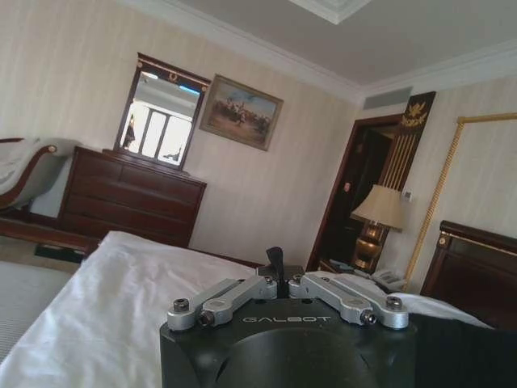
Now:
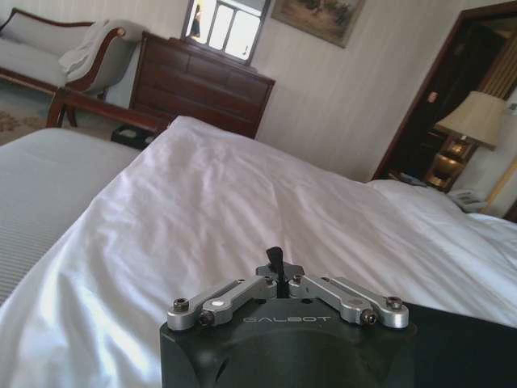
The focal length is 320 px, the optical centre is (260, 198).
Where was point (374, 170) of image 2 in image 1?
[308, 256]
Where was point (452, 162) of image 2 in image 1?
[371, 245]
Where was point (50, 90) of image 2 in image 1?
out of view
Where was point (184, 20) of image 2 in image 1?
[117, 132]
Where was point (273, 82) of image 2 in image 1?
[205, 184]
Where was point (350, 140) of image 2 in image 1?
[283, 229]
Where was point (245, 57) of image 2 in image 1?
[178, 163]
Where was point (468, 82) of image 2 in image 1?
[373, 174]
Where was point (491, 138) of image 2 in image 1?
[397, 222]
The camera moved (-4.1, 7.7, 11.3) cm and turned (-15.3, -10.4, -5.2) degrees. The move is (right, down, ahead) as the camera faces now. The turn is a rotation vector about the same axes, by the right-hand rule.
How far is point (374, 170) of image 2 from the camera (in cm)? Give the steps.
In image 1: (308, 256)
Lens distortion: small
Without the rotation = (308, 256) rotated by (15.3, 10.4, 5.2) degrees = (367, 177)
Shift in x = 367 - 374 = -7 px, too small to triangulate
Estimated depth ~ 377.6 cm
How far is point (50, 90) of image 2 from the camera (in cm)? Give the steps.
In image 1: out of view, so can't triangulate
Estimated depth ~ 243.5 cm
